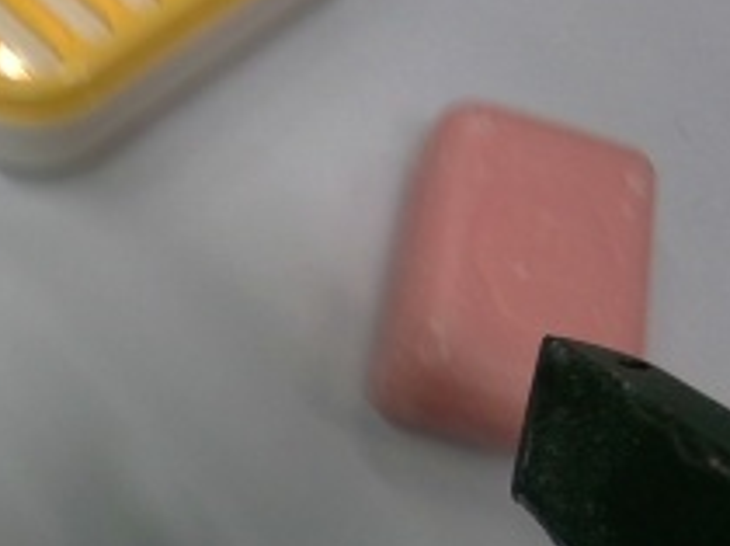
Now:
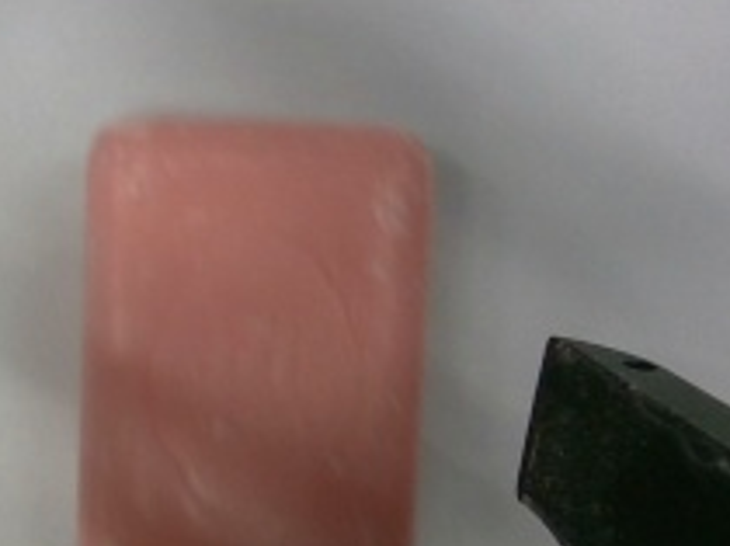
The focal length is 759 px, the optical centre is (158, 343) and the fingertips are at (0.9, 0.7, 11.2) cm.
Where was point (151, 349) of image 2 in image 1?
[476, 219]
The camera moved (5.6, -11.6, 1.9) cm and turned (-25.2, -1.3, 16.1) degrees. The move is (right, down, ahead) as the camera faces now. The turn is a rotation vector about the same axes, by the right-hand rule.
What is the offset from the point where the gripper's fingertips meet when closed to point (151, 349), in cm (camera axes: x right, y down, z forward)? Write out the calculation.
In image 1: (476, 219)
Lens distortion: small
Corrected for the turn = (476, 219) rotated by (25.2, 1.3, -16.1) degrees = (460, -295)
Disparity in y = -295 − 349 = -644 px
Pixels from centre = -295 − 343 = -638 px
Depth = (focal length × move down − pixels from centre × move ahead) / disparity = (759 × (-11.6) − (-638) × 1.9) / (-644) = (-8804.4 − (-1212.2)) / (-644) = -7592.2 / (-644) = 11.8 cm
Right of the camera = (x − centre x) × depth / focal length = (151 − 158) × 11.8 / 759 = -0.1 cm
Down from the camera = (y − centre y) × depth / focal length = (349 − 343) × 11.8 / 759 = 0.1 cm
From the fingertips = (right, down, depth) − fingertips = (-0.1, 0.1, 11.8) − (0.9, 0.7, 11.2) = (-1.0, -0.6, 0.6) cm
Between the fingers? maybe
